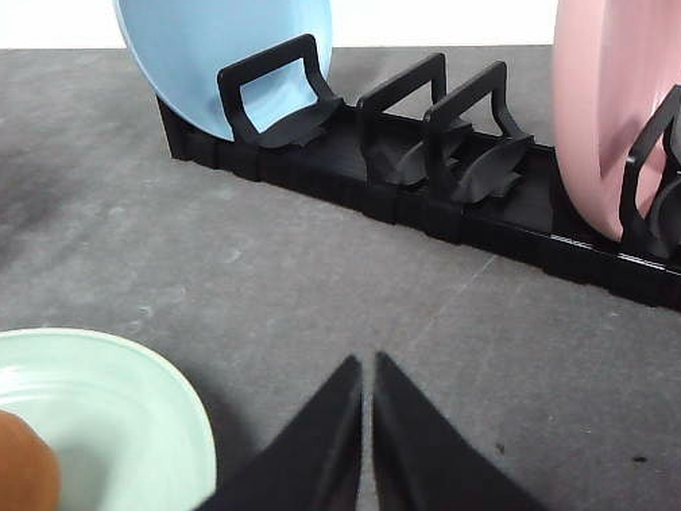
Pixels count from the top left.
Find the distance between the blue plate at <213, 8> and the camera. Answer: 0.459 m
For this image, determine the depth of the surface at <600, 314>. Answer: 0.307 m
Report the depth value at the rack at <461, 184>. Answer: 0.366 m
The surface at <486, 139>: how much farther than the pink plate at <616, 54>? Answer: 0.100 m
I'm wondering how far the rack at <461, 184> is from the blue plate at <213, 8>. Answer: 0.241 m
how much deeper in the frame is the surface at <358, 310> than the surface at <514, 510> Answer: 0.252 m
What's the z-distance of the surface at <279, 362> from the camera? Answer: 0.299 m
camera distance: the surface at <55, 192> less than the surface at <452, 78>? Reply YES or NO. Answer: YES
